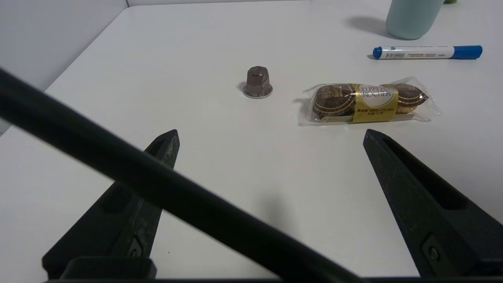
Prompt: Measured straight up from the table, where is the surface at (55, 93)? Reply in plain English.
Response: Its height is 0.0 inches.

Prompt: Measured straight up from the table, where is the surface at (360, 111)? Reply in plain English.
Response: Its height is 0.7 inches.

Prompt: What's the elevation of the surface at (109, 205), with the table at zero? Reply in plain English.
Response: It's 4.2 inches up.

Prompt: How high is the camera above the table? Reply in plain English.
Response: It's 6.8 inches up.

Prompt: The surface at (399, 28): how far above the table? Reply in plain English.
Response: Its height is 0.6 inches.

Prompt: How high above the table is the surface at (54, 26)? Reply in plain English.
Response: Its height is 1.8 inches.

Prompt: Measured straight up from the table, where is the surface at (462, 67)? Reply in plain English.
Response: Its height is 0.0 inches.

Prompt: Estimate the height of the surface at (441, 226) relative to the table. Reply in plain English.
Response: Its height is 4.0 inches.

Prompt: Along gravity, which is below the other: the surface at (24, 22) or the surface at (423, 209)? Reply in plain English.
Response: It's the surface at (24, 22).

